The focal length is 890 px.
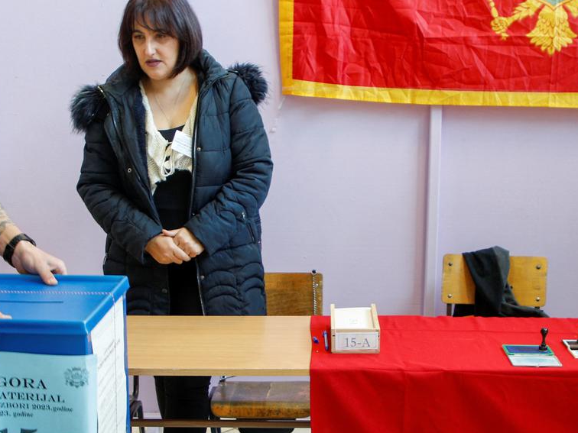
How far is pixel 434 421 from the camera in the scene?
2136mm

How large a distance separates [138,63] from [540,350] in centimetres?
147

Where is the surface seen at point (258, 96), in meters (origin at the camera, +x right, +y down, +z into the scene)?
(-0.10, -0.39, 2.90)

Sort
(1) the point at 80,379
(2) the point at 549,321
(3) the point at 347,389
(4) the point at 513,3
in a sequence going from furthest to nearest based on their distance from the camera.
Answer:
(4) the point at 513,3
(2) the point at 549,321
(3) the point at 347,389
(1) the point at 80,379

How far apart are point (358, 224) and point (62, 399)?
7.65ft

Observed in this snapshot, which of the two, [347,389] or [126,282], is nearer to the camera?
[126,282]

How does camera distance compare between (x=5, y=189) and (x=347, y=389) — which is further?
(x=5, y=189)

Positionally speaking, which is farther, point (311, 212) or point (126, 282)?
point (311, 212)

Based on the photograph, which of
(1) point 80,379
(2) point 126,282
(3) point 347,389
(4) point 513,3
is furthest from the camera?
(4) point 513,3

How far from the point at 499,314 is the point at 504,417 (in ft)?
3.56

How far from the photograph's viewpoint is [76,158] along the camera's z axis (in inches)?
139

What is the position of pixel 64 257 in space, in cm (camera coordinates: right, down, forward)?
(-93, 17, 360)

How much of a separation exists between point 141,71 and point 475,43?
134 cm

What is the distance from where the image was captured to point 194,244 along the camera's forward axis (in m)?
2.65

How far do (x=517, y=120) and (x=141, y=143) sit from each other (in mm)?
1596

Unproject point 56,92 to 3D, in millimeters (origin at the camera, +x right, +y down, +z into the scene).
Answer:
(-920, -490, 3487)

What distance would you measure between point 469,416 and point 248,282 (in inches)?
35.9

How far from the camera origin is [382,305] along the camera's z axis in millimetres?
3678

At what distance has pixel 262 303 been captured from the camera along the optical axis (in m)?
2.87

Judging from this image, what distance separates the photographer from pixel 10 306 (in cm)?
150

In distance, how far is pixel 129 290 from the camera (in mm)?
2779

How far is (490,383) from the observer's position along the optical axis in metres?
2.12

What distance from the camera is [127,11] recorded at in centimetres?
270
